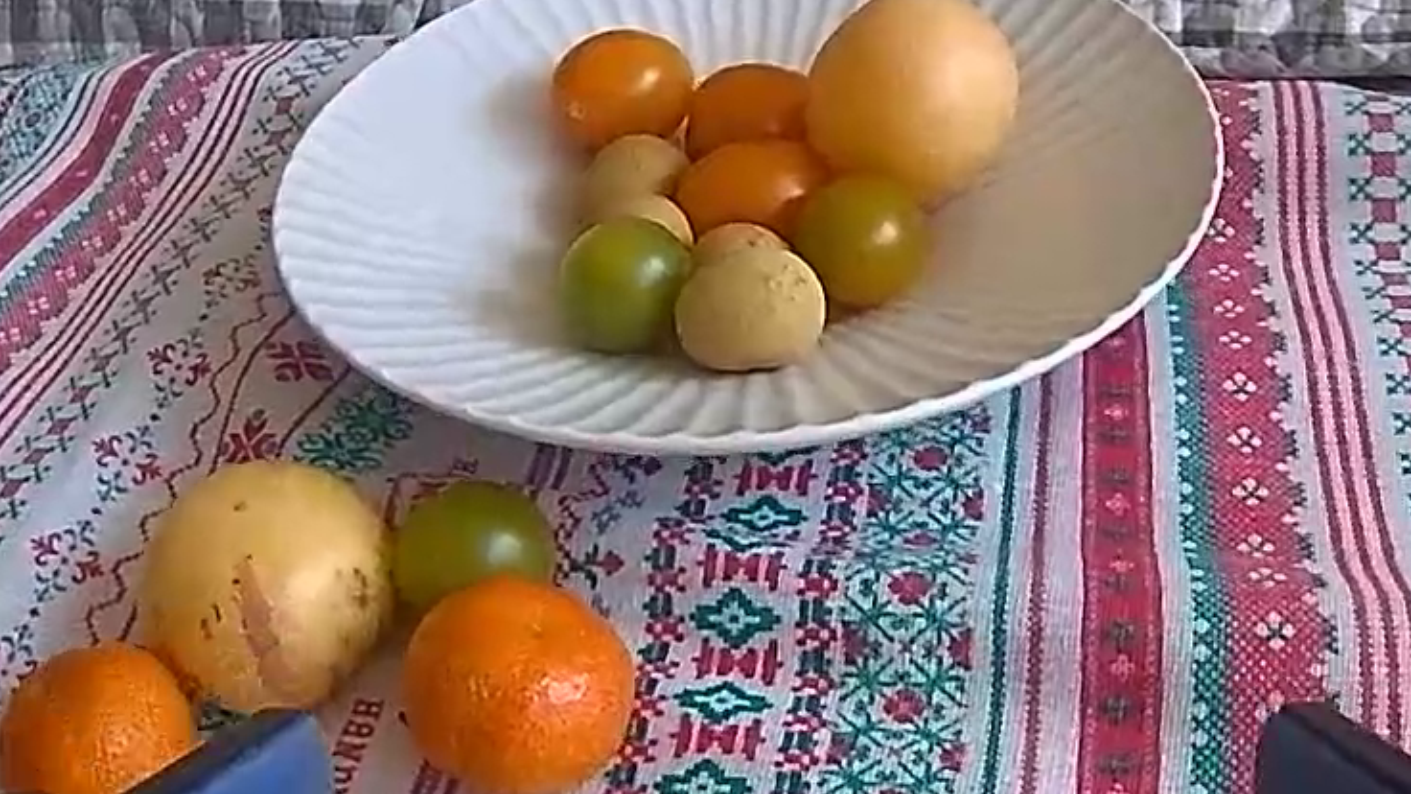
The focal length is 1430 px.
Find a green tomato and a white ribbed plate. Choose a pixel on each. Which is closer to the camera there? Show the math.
Green tomato: at (627, 273), depth ≈ 28.1 cm
White ribbed plate: at (424, 221), depth ≈ 32.1 cm
Comparison: 28.1 < 32.1
Closer to the camera: green tomato
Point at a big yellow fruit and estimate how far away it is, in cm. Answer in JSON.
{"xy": [265, 568], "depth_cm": 23.4}
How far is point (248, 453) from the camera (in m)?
0.30
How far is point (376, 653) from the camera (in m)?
0.26
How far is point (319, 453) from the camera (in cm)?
29.1
